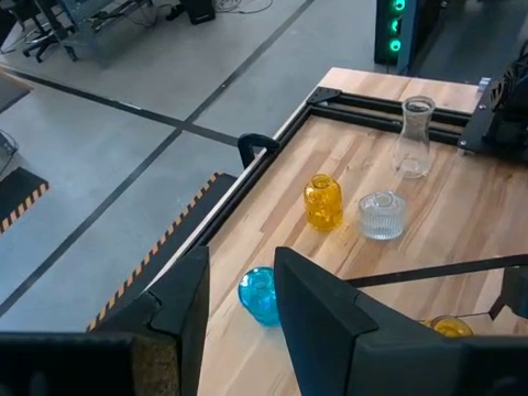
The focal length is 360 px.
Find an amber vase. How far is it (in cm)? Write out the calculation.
Pixel: (322, 198)
Edges: (305, 202), (341, 202)
Size in pixels = 341 − 305 = 36 px
Real size ≈ 5.8 cm
Distance = focal length × real size / size in pixels = 360 × 5.8 / 36 = 58.0 cm
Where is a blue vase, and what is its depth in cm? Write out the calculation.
Pixel: (256, 286)
Edges: (254, 269), (260, 322)
Size in pixels = √((260 − 254)² + (322 − 269)²) = 53 px
Real size ≈ 7.8 cm
Distance = focal length × real size / size in pixels = 360 × 7.8 / 53 = 53.0 cm
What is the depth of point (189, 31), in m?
3.445
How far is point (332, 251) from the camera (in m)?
0.593
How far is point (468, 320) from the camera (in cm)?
43.6
